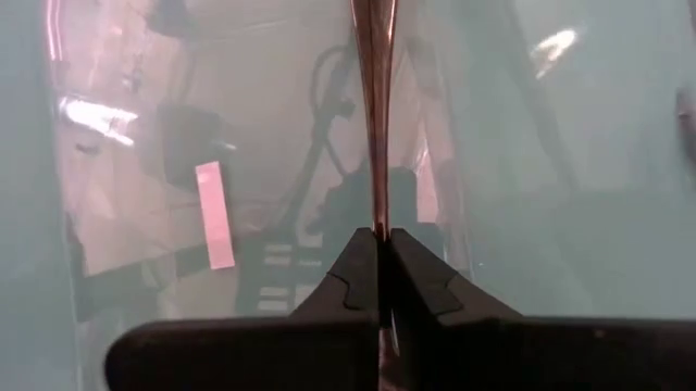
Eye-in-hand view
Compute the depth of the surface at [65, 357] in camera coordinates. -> It's roughly 13.4 centimetres from the lens.
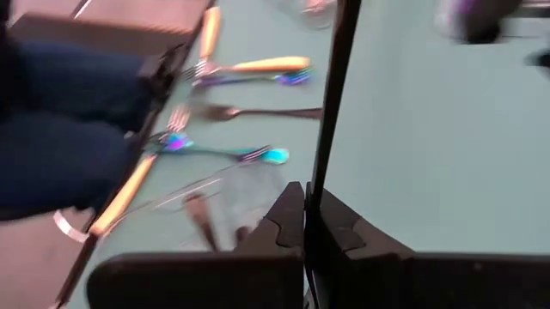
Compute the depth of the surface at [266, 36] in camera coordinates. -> It's roughly 46.8 centimetres from the lens.
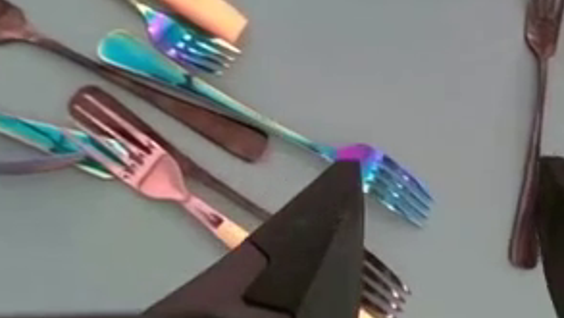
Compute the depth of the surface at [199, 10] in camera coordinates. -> It's roughly 35.1 centimetres from the lens.
